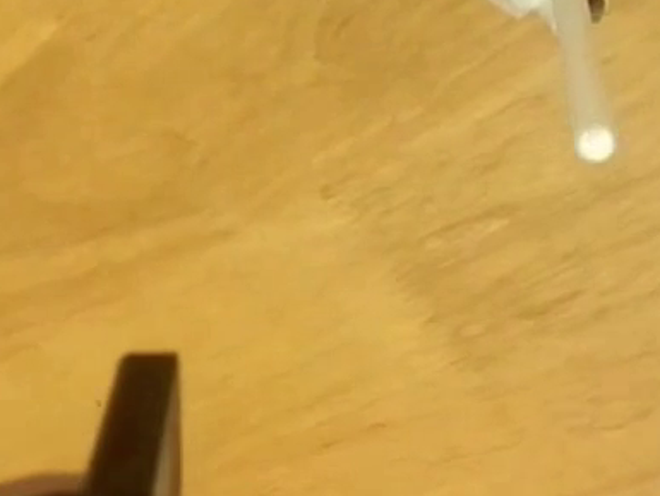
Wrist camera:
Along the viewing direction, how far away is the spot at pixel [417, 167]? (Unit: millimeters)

342 mm

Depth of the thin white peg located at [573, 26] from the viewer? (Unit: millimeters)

247 mm

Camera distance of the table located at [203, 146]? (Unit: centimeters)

35.3 cm

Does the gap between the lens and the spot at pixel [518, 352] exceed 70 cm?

No

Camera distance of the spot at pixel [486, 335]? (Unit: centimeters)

36.7 cm

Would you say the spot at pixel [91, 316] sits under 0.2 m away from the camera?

No

